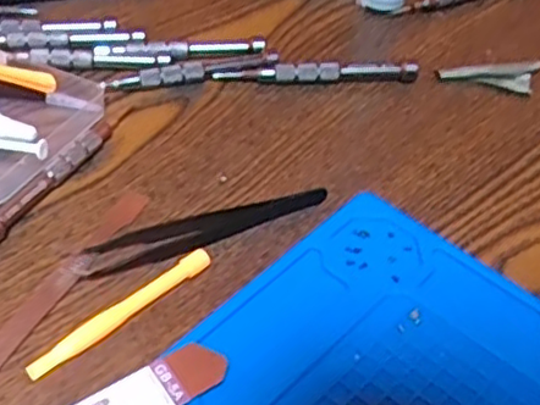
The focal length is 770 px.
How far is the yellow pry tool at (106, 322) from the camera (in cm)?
30.0
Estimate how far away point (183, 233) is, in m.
0.33
